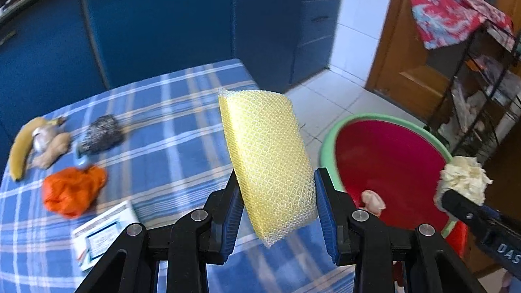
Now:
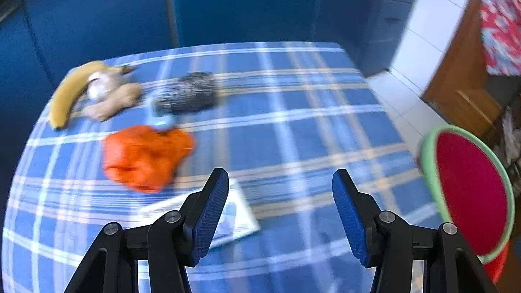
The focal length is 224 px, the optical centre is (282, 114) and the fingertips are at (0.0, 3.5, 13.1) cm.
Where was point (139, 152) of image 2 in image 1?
[62, 187]
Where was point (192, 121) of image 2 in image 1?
[106, 158]
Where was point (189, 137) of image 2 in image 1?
[103, 171]
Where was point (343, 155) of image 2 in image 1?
[221, 168]
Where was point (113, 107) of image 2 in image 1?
[52, 155]
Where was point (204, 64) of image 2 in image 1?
[117, 105]
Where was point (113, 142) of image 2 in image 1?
[46, 183]
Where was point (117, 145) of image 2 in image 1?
[48, 184]
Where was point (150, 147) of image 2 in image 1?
[71, 182]
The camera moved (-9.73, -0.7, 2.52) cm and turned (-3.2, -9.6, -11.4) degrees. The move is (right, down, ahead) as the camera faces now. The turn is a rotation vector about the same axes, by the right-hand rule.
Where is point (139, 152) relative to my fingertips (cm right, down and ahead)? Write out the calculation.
Match in image 1: (62, 187)
Lens distortion: too large to triangulate
Depth by eye: about 14.8 cm
Right of the camera: about -11.2 cm
Down from the camera: about 3.0 cm
Offset = (right, down, depth) - fingertips = (-11.2, 3.0, 14.8) - (0.0, 3.5, 13.1) = (-11.2, -0.5, 1.7) cm
Would the fingertips close on that exact spot? no
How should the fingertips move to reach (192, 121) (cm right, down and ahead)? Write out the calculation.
Match in image 1: (106, 158)
Lens distortion: too large to triangulate
Depth by eye: about 23.8 cm
Right of the camera: about -10.1 cm
Down from the camera: about 0.8 cm
Offset = (right, down, depth) - fingertips = (-10.1, 0.8, 23.8) - (0.0, 3.5, 13.1) = (-10.1, -2.7, 10.7) cm
Would the fingertips close on that exact spot? no
